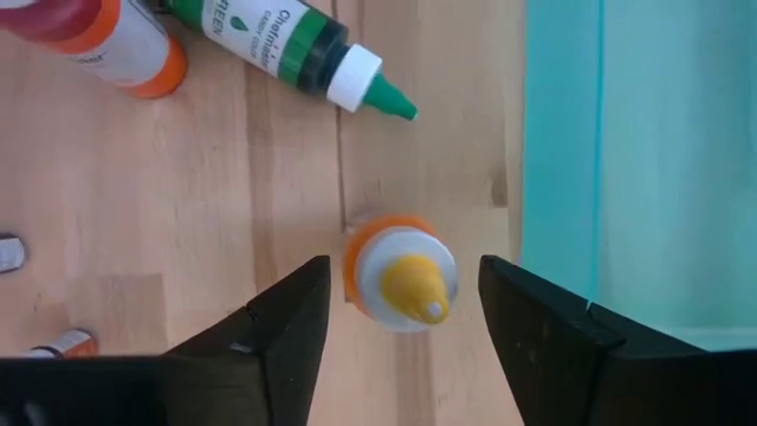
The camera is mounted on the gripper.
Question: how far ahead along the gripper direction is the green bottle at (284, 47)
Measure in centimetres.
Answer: 7.4

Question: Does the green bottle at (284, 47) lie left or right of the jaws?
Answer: left

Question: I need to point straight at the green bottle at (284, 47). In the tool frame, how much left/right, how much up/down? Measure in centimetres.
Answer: left 4.9, up 6.4

